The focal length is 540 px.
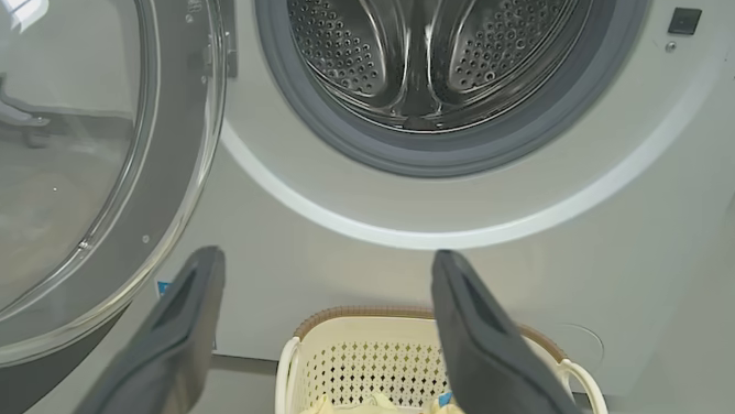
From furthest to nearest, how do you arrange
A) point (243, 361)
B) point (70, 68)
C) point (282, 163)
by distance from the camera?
point (243, 361), point (282, 163), point (70, 68)

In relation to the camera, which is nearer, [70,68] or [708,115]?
[70,68]

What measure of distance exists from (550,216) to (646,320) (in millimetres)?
176

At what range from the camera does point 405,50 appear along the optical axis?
523 mm

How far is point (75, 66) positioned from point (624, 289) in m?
0.55

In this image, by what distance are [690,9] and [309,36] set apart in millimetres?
319

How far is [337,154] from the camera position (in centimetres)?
54.2

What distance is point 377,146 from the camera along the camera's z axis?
537mm

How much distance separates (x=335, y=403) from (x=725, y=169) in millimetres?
467

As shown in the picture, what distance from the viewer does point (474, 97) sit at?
54.1cm

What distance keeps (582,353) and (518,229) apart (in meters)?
0.19

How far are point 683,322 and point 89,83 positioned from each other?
866mm

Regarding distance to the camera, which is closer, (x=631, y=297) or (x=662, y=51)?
(x=662, y=51)

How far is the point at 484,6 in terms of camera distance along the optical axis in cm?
50.1

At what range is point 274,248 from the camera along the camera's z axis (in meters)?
0.58

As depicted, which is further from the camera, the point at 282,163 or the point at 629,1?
the point at 282,163

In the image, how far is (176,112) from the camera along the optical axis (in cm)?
37.7

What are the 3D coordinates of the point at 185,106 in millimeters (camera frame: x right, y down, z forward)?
(-130, -72, 376)

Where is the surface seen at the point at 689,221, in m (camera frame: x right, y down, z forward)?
(0.309, 0.014, 0.547)

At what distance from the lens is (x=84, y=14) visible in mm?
313

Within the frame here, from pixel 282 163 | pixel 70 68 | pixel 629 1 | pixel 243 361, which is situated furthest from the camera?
pixel 243 361

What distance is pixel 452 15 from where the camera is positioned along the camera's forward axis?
50.7cm

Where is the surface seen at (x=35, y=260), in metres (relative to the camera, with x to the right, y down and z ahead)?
(-0.208, 0.034, 0.326)
